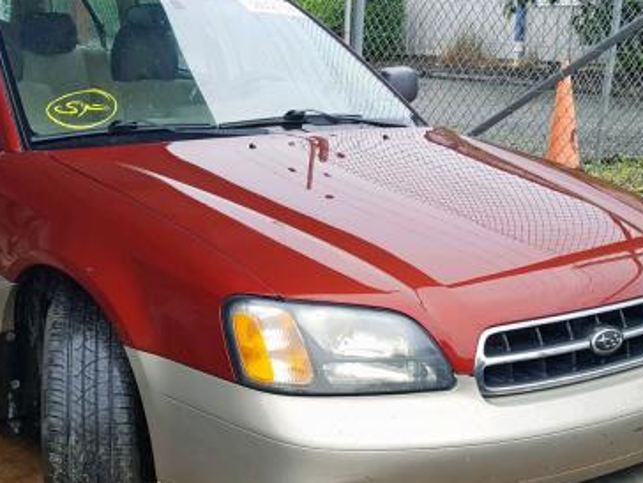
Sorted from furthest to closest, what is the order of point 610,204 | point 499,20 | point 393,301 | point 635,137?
1. point 499,20
2. point 635,137
3. point 610,204
4. point 393,301

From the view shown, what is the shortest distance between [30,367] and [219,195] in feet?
2.97

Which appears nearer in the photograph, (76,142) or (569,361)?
(569,361)

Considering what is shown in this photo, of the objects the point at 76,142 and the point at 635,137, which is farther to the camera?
the point at 635,137

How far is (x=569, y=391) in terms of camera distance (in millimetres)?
2625

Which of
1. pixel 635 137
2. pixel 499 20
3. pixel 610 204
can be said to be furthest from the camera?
pixel 499 20

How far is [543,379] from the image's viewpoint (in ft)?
8.57

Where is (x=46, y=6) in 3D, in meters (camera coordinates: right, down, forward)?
(-0.92, -0.79, 3.78)

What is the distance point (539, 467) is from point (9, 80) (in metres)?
2.01

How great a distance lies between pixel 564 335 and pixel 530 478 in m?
0.34

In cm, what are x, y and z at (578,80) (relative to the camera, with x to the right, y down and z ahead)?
(243, -153, 1104)

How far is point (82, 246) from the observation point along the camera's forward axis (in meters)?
2.89

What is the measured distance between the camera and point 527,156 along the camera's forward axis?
12.4 feet

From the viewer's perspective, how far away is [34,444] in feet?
12.4

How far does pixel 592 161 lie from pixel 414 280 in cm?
724

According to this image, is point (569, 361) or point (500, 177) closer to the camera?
point (569, 361)

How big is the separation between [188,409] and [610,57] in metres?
6.75

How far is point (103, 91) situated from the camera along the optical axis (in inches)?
143

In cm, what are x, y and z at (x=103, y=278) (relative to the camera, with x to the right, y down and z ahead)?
(-54, 9, 280)

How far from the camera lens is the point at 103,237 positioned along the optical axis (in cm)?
285

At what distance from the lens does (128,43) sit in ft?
12.3

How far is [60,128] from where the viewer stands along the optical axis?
3442 mm

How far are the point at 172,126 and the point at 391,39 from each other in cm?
1164
